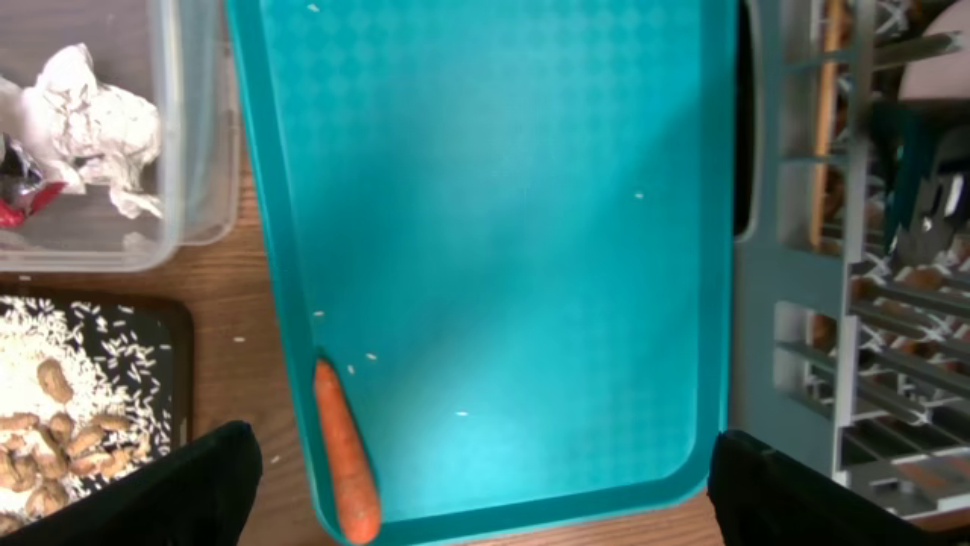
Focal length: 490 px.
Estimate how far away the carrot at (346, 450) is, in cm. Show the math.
Real size ≈ 2.3 cm
Endpoints: (327, 454), (363, 447)
Size in pixels = sqrt((363 - 327)^2 + (454 - 447)^2) = 37 px
Depth = focal length * real size / size in pixels = 490 * 2.3 / 37 = 30.5 cm
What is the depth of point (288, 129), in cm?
30.1
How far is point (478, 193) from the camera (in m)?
0.323
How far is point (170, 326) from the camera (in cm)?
31.0
